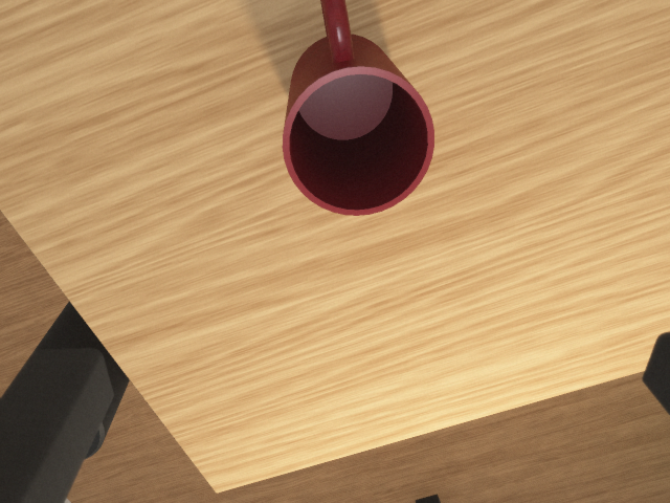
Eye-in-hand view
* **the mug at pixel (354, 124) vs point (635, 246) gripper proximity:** the mug at pixel (354, 124)
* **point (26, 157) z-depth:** 33.8 centimetres
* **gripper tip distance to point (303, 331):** 33.8 centimetres
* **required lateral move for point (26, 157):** left
